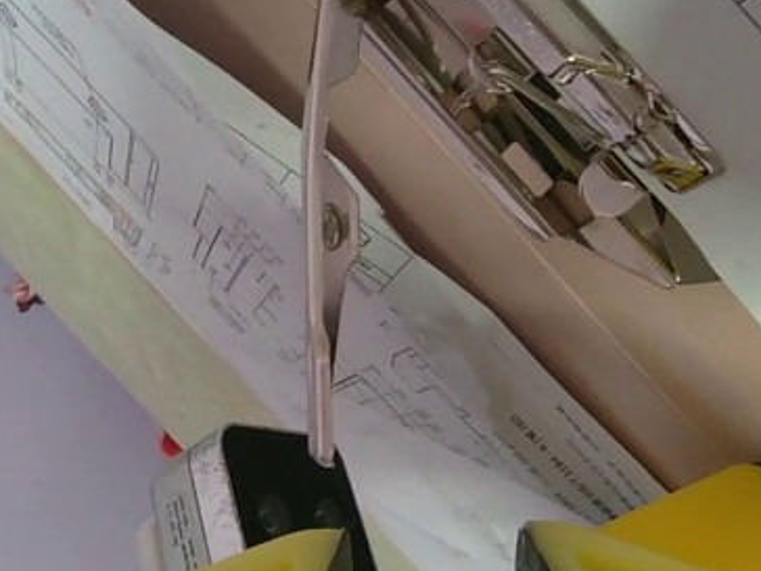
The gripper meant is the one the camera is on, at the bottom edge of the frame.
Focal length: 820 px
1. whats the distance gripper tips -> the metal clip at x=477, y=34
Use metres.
0.071 meters
